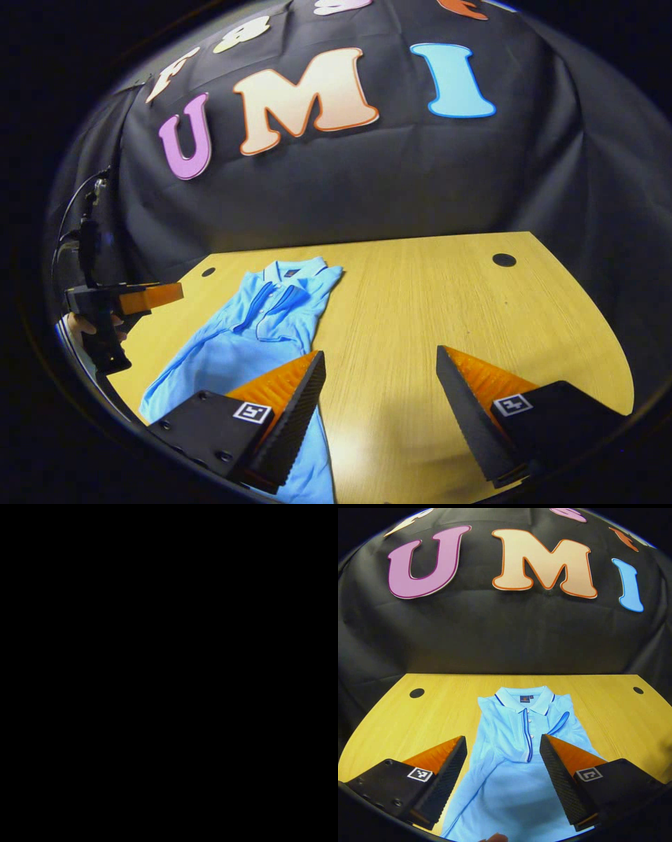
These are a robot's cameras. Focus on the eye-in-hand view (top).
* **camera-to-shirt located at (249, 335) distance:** 367 mm
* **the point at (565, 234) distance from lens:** 426 mm
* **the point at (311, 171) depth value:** 528 mm
